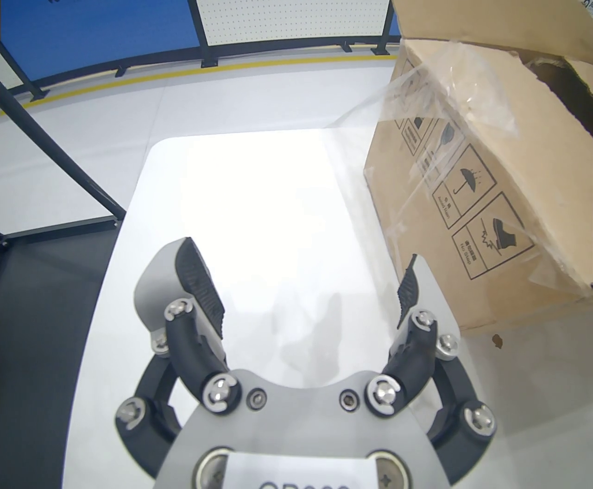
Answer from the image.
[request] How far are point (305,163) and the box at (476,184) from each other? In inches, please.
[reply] 9.4 in
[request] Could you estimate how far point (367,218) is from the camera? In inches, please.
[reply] 11.3 in
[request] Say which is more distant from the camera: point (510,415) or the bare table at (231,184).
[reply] the bare table at (231,184)
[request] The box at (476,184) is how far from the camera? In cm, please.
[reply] 13.2 cm
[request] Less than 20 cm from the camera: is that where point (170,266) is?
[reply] yes
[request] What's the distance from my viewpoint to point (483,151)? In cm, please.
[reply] 12.3 cm
